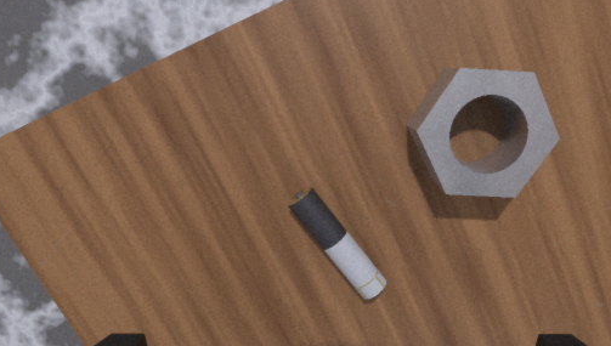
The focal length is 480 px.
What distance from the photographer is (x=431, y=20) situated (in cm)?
15.5

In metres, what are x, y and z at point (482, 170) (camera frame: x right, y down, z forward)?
(0.057, -0.001, 0.149)

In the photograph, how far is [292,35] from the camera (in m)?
0.159

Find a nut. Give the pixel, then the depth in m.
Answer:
(514, 145), 0.150 m

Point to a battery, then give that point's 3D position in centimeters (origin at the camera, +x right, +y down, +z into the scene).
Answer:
(337,243), at (1.1, 2.4, 16.2)

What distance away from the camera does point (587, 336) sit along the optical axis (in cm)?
17.7

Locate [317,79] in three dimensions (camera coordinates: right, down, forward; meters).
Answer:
(0.005, -0.031, 0.161)

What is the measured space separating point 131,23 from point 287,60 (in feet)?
0.169

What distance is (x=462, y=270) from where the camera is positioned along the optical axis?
0.173 m

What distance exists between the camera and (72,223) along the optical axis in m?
0.176

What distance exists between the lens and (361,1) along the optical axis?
0.510ft

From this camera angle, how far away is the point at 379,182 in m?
0.168

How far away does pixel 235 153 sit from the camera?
0.168 m
